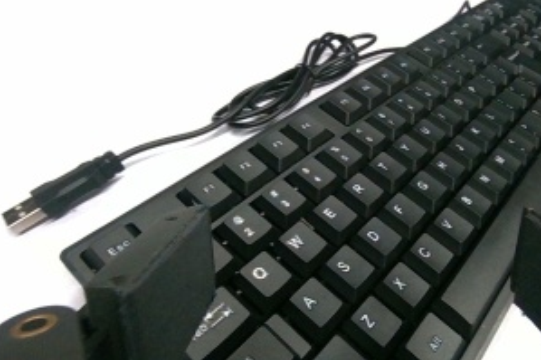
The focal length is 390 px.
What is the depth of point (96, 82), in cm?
21.2
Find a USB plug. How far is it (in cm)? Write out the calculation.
Position in the image: (76, 185)
Edges: (56, 179), (71, 206)
Span in pixels = √((71 - 56)² + (206 - 179)²) = 31 px
Physical span ≈ 1.2 cm
Distance = focal length · physical span / span in pixels = 390 · 1.2 / 31 = 15.1 cm
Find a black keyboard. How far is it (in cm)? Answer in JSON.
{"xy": [368, 199], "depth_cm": 16.4}
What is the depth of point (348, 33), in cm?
29.1
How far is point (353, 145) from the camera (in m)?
0.187
